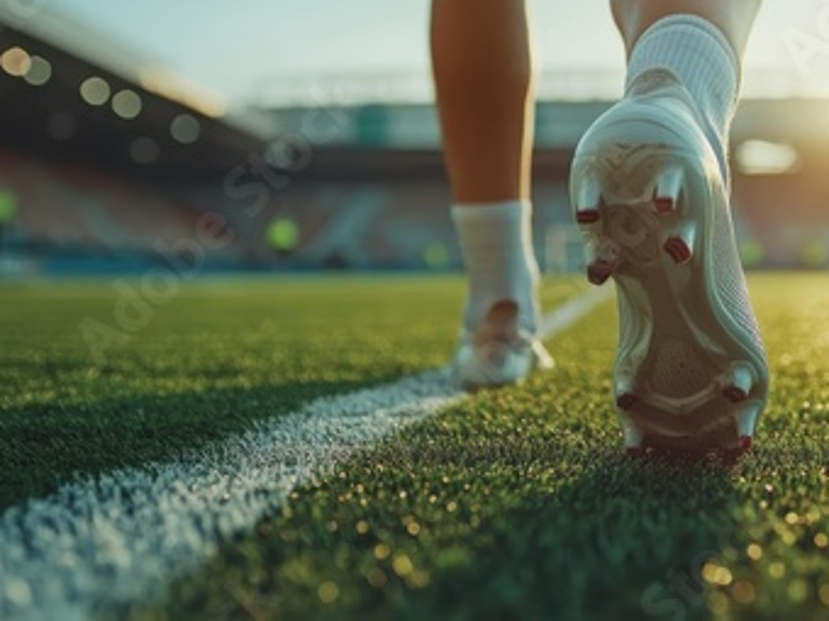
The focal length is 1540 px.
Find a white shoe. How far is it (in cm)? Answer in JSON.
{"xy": [669, 276], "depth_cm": 93.6}
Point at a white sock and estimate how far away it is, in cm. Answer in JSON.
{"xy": [693, 71], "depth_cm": 103.7}
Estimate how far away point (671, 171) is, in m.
0.908
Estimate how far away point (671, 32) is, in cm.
105.9
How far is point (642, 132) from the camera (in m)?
0.912
